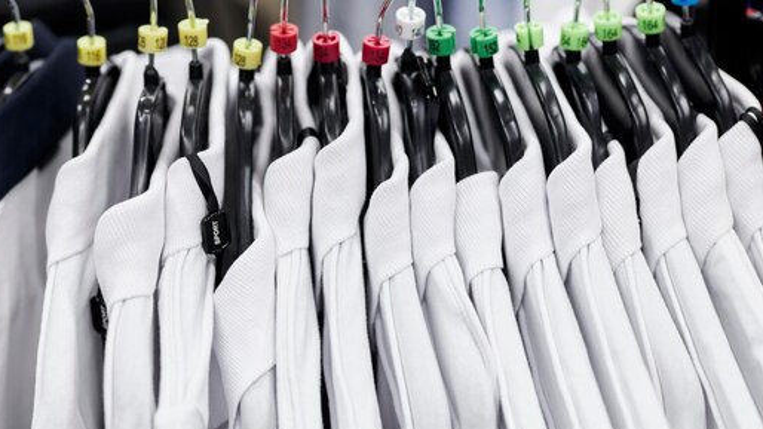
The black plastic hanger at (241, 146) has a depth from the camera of 0.90 metres.
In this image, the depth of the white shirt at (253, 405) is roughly 0.82 metres.
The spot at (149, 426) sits 0.81 metres from the camera.
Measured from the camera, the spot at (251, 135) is 0.90 metres away.
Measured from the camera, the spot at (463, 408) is 0.82 metres away.
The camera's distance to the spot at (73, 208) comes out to 0.87 metres.
